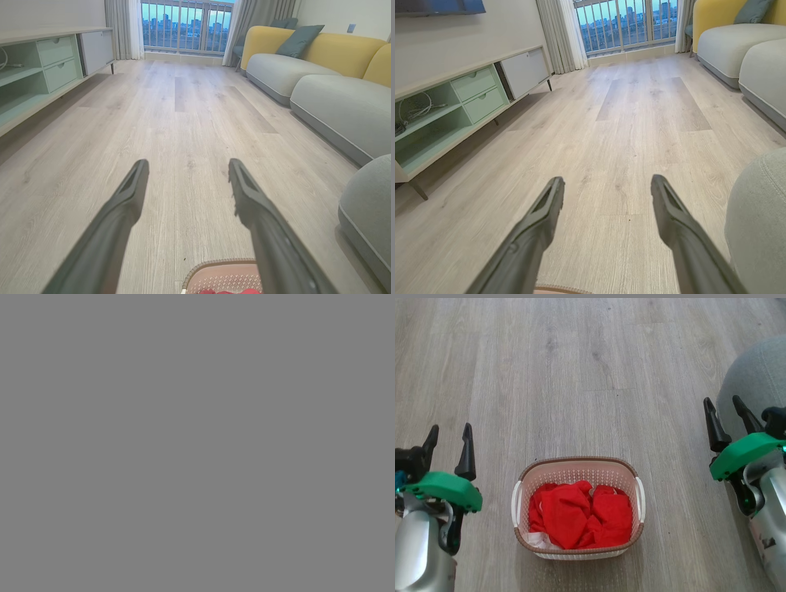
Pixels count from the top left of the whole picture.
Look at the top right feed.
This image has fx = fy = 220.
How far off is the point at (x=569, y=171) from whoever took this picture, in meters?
roughly 1.128m
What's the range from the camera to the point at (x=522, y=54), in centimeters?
roughly 208.9cm
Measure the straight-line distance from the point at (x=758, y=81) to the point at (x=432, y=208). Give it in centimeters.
roughly 182.3cm
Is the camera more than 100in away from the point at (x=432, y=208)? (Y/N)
N
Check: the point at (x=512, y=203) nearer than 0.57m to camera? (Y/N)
N
